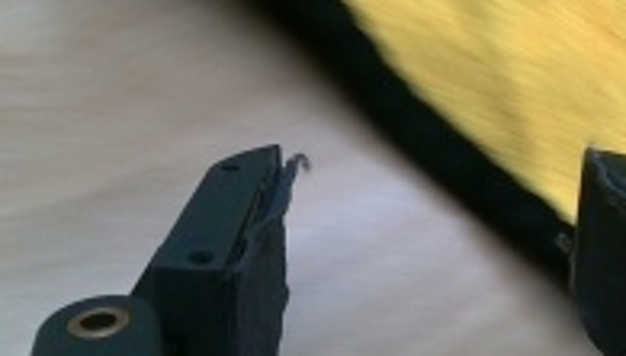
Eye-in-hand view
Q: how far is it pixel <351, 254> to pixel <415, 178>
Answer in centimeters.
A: approximately 1.8 cm
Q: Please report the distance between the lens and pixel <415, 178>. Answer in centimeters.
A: approximately 12.2 cm
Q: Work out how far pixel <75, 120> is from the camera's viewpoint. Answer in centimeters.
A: approximately 12.5 cm
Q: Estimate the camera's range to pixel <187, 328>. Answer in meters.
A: approximately 0.072 m
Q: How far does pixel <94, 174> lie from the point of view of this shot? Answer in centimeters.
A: approximately 12.1 cm
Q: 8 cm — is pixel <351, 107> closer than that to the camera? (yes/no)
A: no
